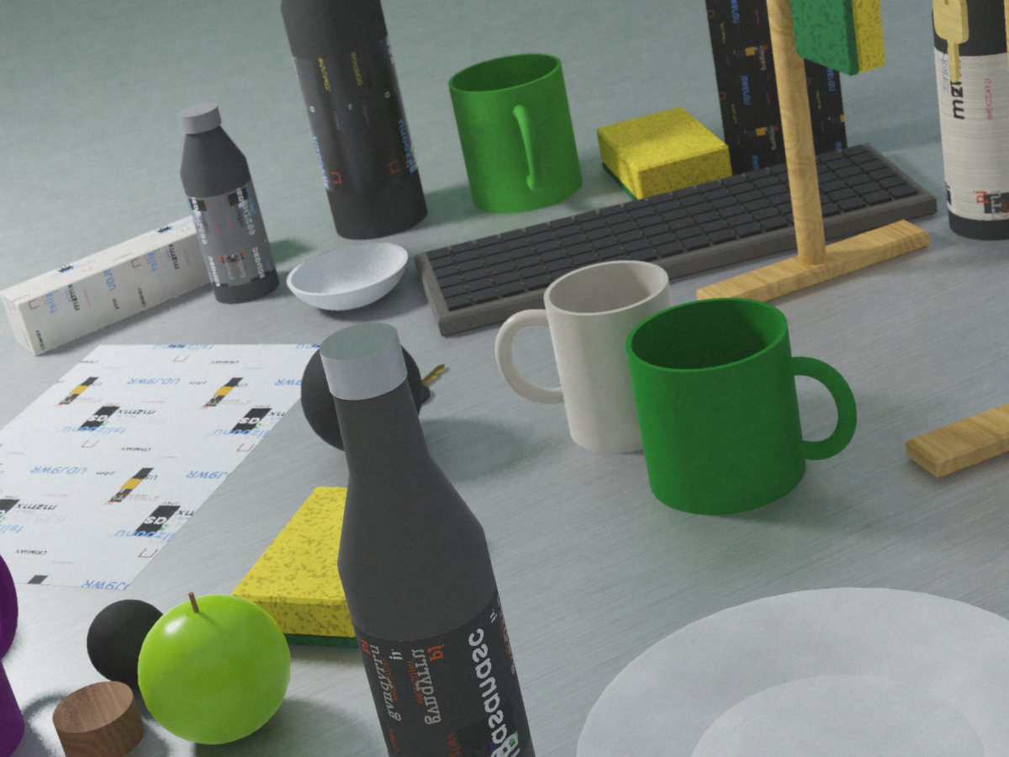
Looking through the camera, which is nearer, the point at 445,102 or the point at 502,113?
the point at 502,113

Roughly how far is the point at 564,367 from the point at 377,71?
427 millimetres

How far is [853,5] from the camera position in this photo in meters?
1.029

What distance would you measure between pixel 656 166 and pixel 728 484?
0.453 m

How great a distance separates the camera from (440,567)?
676mm

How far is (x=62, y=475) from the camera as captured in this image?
113.0cm

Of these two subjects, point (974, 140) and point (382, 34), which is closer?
point (974, 140)

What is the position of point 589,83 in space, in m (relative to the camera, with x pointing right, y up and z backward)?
(0.079, 0.276, -1.651)

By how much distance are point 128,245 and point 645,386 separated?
0.580 meters

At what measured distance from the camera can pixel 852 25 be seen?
3.385ft

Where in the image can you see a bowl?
(349, 275)

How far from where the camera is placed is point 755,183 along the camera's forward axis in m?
1.304

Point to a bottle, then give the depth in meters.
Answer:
(417, 570), 0.674 meters

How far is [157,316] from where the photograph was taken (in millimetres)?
1340

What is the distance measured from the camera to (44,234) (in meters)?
1.563

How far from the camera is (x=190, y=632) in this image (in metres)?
0.815

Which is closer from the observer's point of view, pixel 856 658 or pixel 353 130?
pixel 856 658

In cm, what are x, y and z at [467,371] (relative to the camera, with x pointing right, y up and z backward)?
(-2.4, 0.5, -115.4)

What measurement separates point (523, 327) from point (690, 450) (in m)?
0.151
